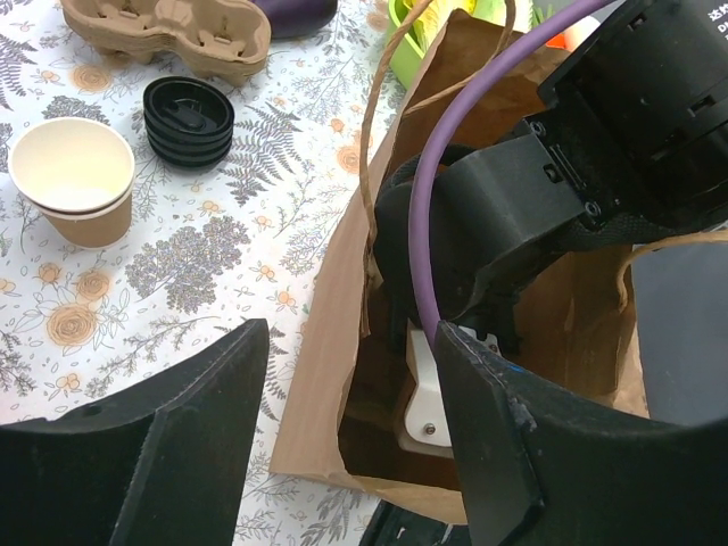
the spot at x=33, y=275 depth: 0.408 metres
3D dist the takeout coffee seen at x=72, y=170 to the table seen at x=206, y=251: 0.149 metres
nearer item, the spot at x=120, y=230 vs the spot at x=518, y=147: The spot at x=518, y=147
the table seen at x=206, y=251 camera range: 0.471 metres
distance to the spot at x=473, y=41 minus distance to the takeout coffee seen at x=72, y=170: -0.083 metres
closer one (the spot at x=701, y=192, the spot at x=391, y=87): The spot at x=701, y=192
